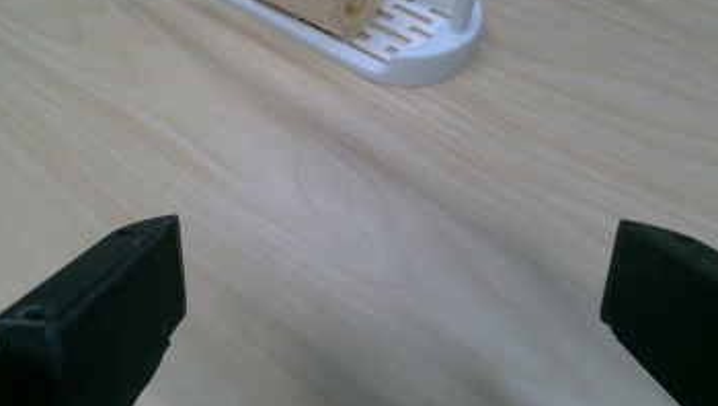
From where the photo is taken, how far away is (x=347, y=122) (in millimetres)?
179

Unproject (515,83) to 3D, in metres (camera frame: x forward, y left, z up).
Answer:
(0.193, -0.067, 0.052)

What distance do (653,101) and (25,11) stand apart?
290 mm

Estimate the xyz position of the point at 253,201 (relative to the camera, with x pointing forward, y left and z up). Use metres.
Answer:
(0.158, 0.038, 0.000)

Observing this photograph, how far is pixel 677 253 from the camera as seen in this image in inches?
2.98

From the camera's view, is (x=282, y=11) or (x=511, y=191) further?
(x=282, y=11)

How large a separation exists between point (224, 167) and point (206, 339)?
64 millimetres

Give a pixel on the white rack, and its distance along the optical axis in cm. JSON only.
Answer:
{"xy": [407, 50], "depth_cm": 18.0}

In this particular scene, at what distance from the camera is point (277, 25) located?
0.204 metres

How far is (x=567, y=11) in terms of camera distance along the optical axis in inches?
8.61

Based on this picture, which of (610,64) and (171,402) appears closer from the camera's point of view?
(171,402)

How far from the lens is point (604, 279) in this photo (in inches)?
5.78

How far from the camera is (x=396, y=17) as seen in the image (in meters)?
0.210

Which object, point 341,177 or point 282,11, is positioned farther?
point 282,11

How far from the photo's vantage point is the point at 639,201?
0.163m

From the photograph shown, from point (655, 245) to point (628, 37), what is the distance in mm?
172

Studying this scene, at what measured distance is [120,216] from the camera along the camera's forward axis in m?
0.154

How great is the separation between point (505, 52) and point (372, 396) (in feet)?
0.518
